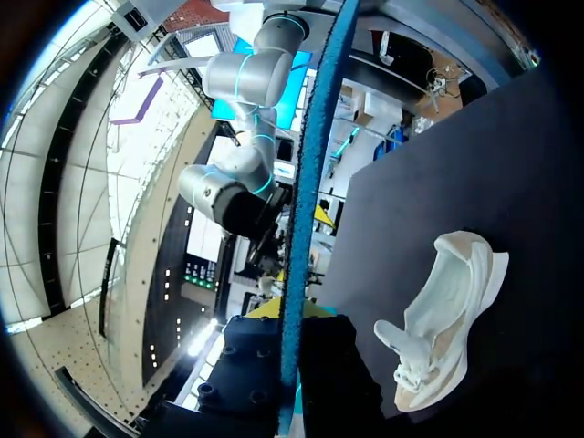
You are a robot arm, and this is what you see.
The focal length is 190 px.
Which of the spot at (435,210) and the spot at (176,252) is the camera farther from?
The spot at (176,252).
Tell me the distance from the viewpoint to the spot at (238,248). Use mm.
6189 millimeters.
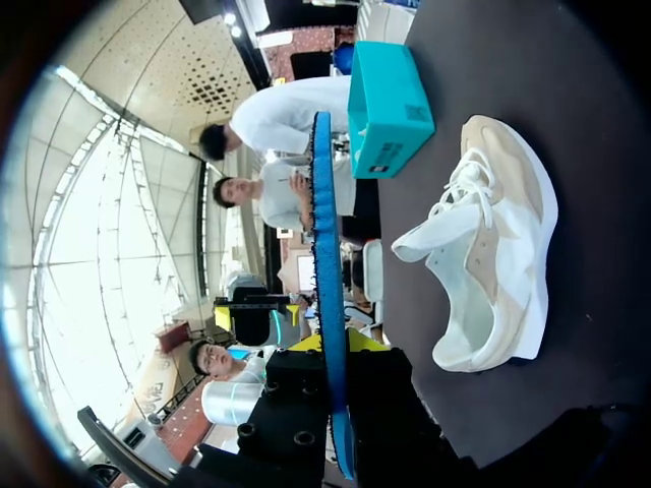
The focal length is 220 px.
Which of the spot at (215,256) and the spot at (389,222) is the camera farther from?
The spot at (215,256).
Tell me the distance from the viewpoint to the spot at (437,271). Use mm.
214 millimeters.
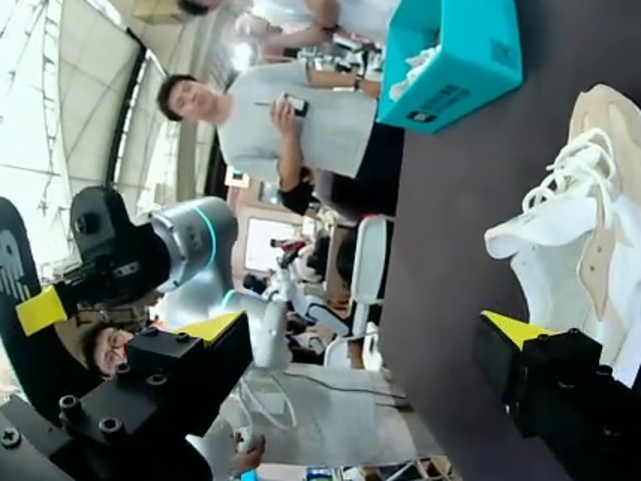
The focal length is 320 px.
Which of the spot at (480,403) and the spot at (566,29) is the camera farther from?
The spot at (480,403).
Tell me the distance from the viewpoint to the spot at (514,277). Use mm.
367 millimeters.
